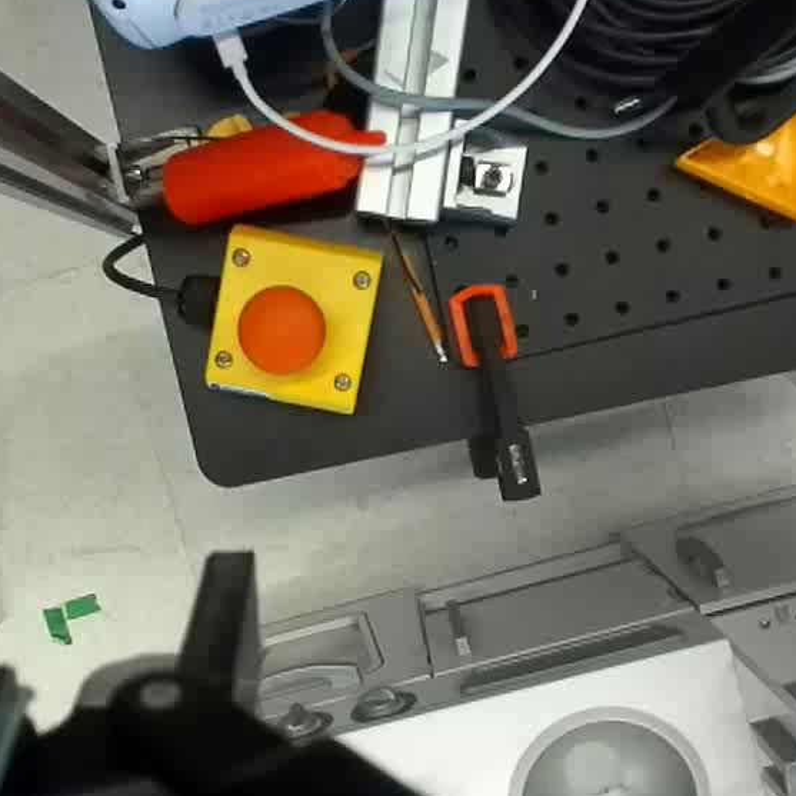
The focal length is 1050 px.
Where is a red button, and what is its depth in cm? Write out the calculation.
Pixel: (282, 332)
Endpoints: (250, 300), (313, 362)
Apparent size = √((313 − 250)² + (362 − 300)²) = 88 px
Actual size ≈ 3.9 cm
Distance = focal length × actual size ÷ apparent size = 1050 × 3.9 ÷ 88 = 46.5 cm
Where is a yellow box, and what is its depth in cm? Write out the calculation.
Pixel: (343, 317)
Endpoints: (276, 402), (307, 238)
Apparent size = √((307 − 276)² + (402 − 238)²) = 167 px
Actual size ≈ 7.8 cm
Distance = focal length × actual size ÷ apparent size = 1050 × 7.8 ÷ 167 = 49.0 cm
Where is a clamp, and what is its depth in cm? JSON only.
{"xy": [499, 379], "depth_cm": 51.7}
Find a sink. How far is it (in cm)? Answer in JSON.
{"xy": [622, 765], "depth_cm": 86.9}
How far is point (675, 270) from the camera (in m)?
0.531
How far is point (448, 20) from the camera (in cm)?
47.2
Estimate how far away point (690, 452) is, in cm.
131.9
